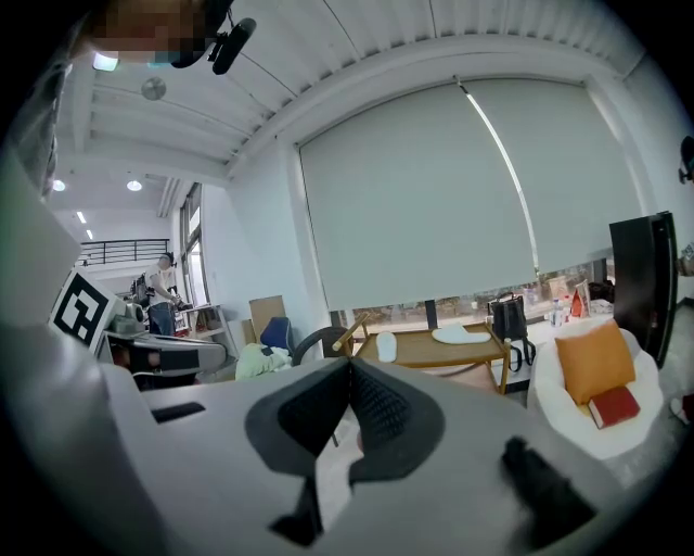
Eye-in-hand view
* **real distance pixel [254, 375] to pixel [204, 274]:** 3.48 meters.
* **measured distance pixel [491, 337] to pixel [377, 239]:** 0.99 meters.
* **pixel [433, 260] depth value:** 1.11 meters.
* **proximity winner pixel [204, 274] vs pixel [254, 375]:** Pixel [254, 375].
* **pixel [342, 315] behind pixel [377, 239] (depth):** 0.47 meters.
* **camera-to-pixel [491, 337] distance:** 0.57 meters.
